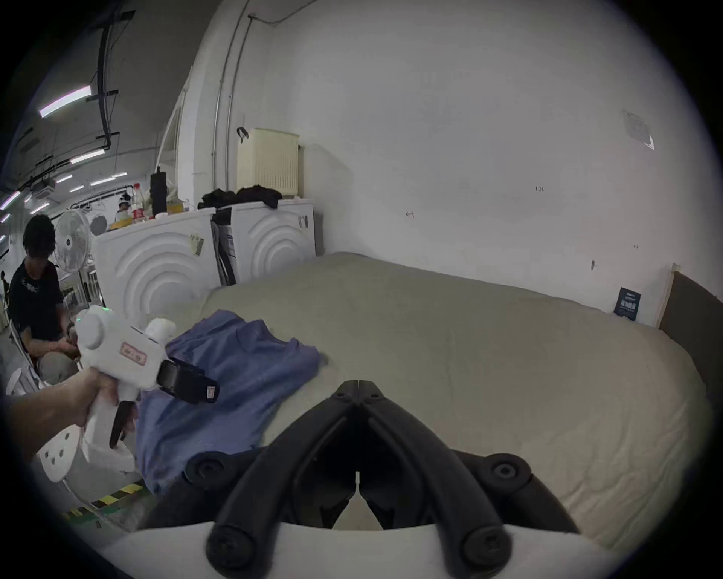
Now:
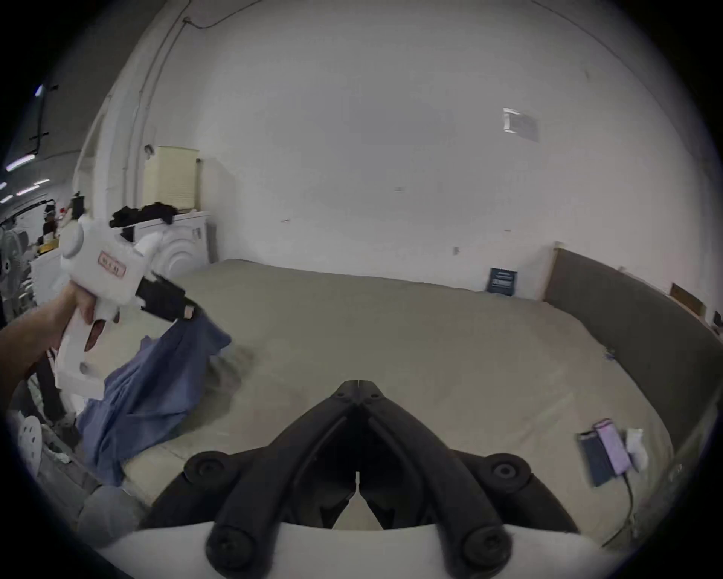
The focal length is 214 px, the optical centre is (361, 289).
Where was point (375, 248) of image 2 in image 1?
[515, 254]
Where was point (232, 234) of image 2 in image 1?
[344, 225]
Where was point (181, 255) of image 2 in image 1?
[285, 243]
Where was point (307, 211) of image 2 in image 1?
[438, 205]
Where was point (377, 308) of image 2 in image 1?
[538, 327]
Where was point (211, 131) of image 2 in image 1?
[312, 115]
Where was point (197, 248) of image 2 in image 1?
[304, 237]
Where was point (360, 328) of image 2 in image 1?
[538, 354]
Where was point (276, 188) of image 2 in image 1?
[400, 177]
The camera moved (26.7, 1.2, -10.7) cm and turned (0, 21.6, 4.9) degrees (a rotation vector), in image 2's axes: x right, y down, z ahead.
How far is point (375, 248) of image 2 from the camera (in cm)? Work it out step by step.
Same point in image 1: (515, 254)
Lens distortion: too large to triangulate
Depth by eye ≈ 112.3 cm
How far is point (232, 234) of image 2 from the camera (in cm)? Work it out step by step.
Same point in image 1: (344, 225)
Lens distortion: too large to triangulate
Depth by eye ≈ 125.8 cm
